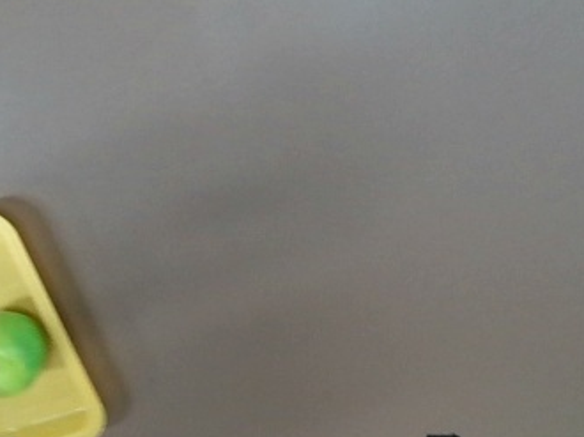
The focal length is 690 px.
> Let me know the depth of point (126, 423). Roughly is fine.
~72 centimetres.
> How far off is point (567, 229) from whoever took this picture? Roughly is fine.
~63 centimetres.
> What's the camera's distance to point (174, 199)? Roughly is fine.
~64 centimetres.
> From where this photo was taken, how far away is point (436, 225)? Roughly is fine.
~63 centimetres.
> Given point (172, 62) and point (202, 420), return the one closer to the camera.
Point (172, 62).
> Based on this photo, what's the distance between point (471, 142) and point (436, 225)? Roughly is fine.
~8 centimetres.
